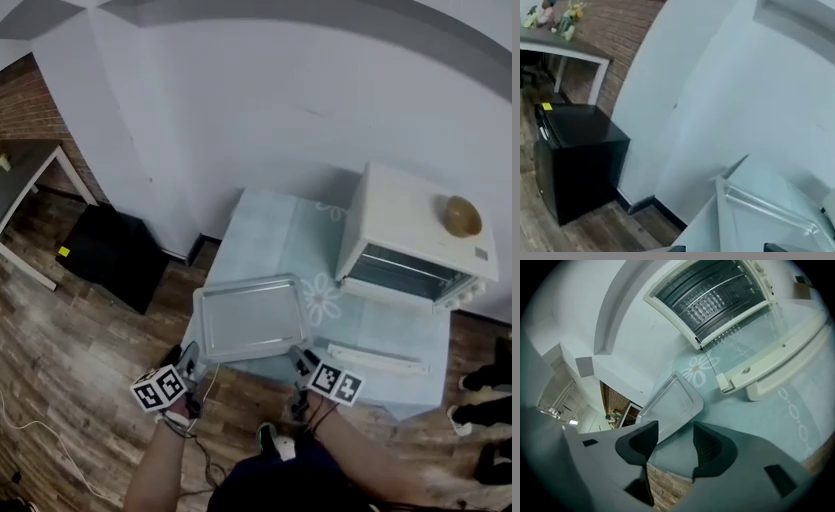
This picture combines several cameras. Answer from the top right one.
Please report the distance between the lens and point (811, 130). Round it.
about 55 centimetres
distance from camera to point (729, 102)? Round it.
about 78 centimetres
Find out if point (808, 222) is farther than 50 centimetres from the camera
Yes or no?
no
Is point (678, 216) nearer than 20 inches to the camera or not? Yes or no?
no
